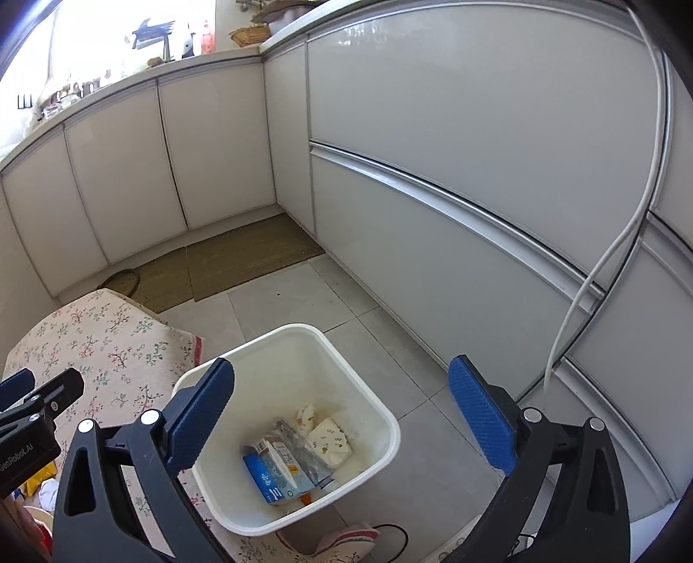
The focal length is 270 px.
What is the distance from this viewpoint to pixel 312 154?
66.9 centimetres

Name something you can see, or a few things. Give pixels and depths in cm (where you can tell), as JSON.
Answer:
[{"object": "cable", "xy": [600, 263]}, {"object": "bin", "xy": [381, 416], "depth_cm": 26.7}]

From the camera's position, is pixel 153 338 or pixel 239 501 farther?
pixel 153 338

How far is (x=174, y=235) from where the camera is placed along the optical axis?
3.052ft

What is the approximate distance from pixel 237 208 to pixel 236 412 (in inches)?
34.95

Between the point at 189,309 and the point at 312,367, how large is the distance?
0.568m

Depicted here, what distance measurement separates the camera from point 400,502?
370mm

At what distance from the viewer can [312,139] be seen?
2.076ft

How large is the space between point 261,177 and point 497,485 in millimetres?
1254

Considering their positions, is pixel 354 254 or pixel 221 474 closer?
pixel 221 474

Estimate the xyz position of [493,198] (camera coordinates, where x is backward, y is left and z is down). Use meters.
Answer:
(-0.289, -0.195, -0.113)

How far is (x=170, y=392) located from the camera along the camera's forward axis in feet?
0.920

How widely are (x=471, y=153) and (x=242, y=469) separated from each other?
1.974 ft

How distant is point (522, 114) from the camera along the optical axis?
20.0 centimetres

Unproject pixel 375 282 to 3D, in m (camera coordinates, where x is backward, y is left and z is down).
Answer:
(-0.638, -0.081, -0.011)

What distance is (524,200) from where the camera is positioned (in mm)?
251

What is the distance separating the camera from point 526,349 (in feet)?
1.018

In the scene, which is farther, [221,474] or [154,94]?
[154,94]
